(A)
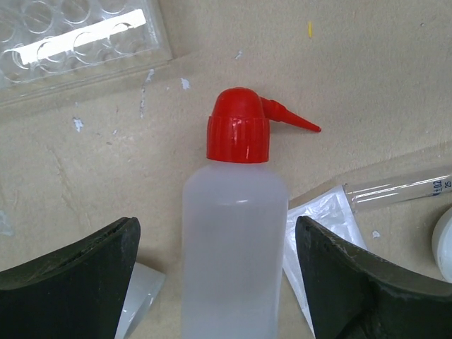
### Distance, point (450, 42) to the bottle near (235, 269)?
approx. 194 millimetres

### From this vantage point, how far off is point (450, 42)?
approx. 189 millimetres

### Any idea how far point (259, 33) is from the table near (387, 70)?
approx. 85 millimetres

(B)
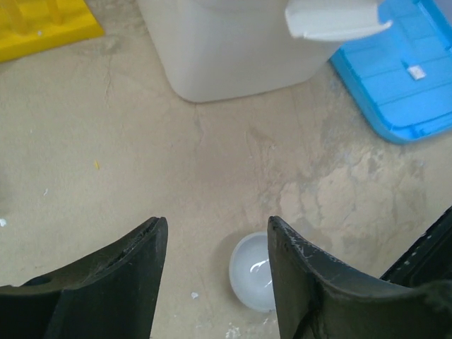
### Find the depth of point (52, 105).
approx. 284 millimetres

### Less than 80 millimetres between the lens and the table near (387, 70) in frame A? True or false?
false

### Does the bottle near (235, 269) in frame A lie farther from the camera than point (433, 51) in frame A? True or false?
false

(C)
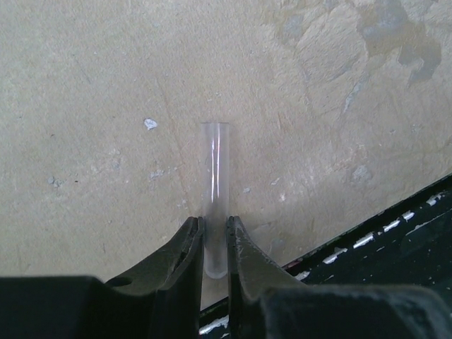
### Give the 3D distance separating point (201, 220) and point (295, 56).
approx. 89 millimetres

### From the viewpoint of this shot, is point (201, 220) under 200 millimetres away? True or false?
true

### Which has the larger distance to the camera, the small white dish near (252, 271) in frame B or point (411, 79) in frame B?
point (411, 79) in frame B

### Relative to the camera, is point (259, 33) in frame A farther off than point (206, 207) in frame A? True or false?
true

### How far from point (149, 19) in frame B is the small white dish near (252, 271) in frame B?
approx. 266 millimetres

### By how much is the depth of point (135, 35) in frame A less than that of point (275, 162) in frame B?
141 millimetres

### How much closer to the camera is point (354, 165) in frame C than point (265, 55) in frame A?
34 millimetres

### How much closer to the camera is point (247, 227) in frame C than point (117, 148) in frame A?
39 millimetres

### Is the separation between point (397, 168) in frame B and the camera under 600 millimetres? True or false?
true

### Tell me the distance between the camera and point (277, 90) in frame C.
approx. 146 millimetres

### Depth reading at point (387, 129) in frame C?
approx. 151 millimetres

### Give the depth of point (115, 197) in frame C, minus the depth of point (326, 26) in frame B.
-57 millimetres

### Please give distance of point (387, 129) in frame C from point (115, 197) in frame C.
approx. 140 millimetres

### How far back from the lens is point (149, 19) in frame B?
approx. 311 millimetres

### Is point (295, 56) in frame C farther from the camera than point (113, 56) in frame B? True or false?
false

